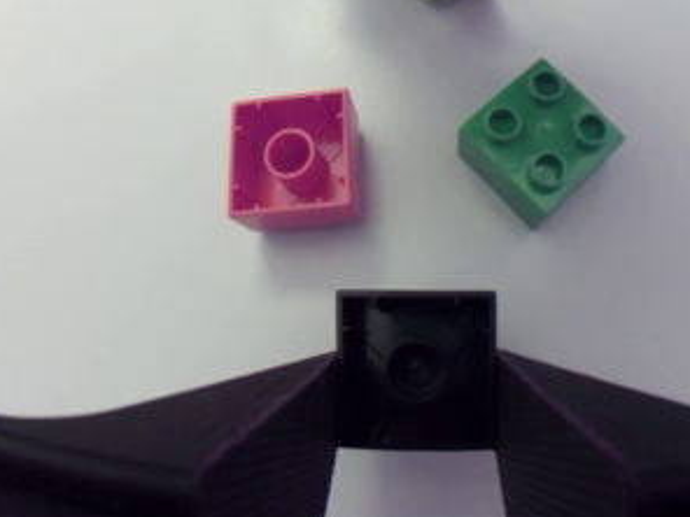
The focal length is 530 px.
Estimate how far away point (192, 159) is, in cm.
15.4
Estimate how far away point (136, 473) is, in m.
0.039
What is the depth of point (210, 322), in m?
0.143
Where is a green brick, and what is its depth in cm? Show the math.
Pixel: (537, 138)
Opposite edges: (494, 98), (580, 183)
Apparent size = √((580 - 494)² + (183 - 98)²) = 121 px
Physical size ≈ 3.0 cm
Distance from the camera = focal length × physical size / apparent size = 530 × 3.0 / 121 = 13.1 cm
